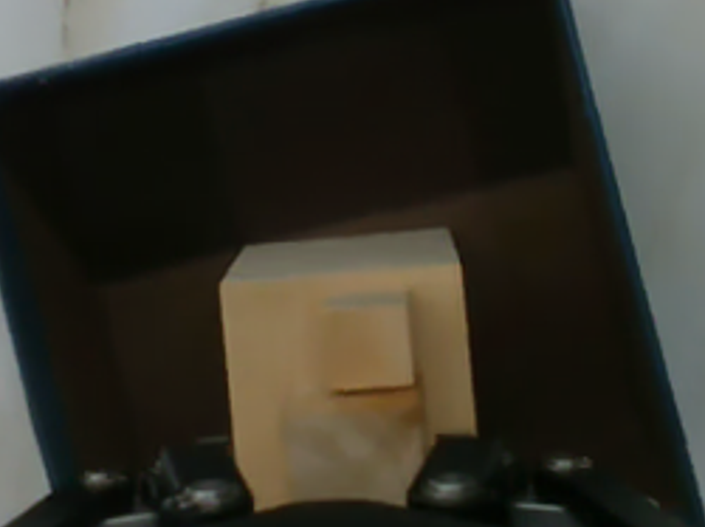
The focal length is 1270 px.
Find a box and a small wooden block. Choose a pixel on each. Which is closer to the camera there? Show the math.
Box: pixel (379, 108), depth ≈ 36.1 cm
Small wooden block: pixel (365, 331), depth ≈ 28.7 cm
Depths: 28.7 < 36.1
Closer: small wooden block
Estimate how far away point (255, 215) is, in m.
0.364
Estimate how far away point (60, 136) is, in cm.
36.4
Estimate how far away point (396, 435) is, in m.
0.278
